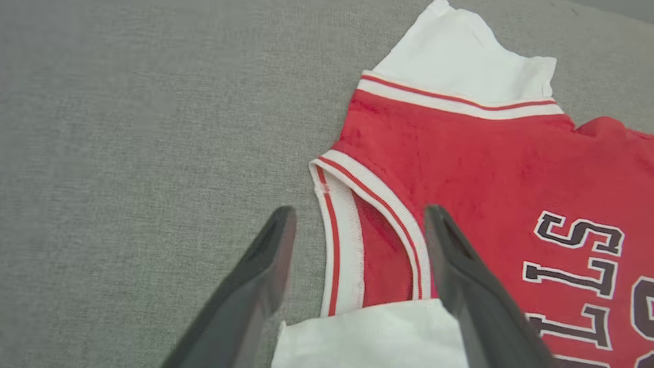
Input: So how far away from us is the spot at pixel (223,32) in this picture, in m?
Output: 0.261 m
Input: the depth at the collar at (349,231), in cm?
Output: 19.8 cm
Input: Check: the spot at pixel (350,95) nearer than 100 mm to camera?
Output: no
